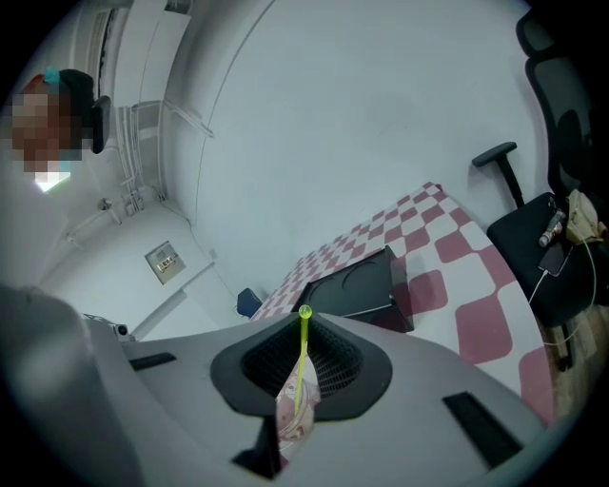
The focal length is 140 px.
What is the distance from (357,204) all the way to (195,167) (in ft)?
5.523

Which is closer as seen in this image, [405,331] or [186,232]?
[405,331]

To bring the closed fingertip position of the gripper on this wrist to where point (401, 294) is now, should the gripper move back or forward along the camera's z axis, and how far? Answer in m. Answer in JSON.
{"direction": "forward", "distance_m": 0.077}

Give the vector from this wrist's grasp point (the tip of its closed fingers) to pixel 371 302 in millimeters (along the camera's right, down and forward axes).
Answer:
(104, 35, 83)

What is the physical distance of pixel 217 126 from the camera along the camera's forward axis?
850 mm

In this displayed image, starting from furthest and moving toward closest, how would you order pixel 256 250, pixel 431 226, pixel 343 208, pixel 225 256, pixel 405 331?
1. pixel 225 256
2. pixel 256 250
3. pixel 343 208
4. pixel 431 226
5. pixel 405 331

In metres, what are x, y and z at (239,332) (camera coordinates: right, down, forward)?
(-0.038, 0.052, 0.071)

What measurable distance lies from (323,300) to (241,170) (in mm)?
1093

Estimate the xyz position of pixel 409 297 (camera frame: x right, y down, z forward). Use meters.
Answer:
(0.186, 0.098, 0.213)

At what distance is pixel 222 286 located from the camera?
213.7cm

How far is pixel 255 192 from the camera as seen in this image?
1026mm

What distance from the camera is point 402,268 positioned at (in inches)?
10.15

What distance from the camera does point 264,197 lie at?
1012mm

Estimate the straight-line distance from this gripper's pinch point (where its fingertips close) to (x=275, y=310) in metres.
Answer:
0.600

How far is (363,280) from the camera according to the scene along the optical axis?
9.82 inches

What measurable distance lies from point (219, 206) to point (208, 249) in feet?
3.715

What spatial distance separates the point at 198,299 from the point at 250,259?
1279 mm

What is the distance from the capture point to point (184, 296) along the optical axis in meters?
1.737

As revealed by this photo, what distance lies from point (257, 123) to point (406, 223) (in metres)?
0.975

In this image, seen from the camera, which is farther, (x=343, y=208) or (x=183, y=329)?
(x=183, y=329)

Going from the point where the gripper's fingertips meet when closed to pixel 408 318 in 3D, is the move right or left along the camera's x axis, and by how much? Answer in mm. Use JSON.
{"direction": "right", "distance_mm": 157}

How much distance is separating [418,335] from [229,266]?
2.299m

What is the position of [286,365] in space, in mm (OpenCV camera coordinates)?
(-12, 84, 79)

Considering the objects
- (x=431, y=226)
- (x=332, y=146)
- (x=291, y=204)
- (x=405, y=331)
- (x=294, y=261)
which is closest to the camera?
(x=405, y=331)

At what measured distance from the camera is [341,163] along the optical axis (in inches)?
25.75

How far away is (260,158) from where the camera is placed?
85.1 cm

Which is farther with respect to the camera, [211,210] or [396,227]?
[211,210]
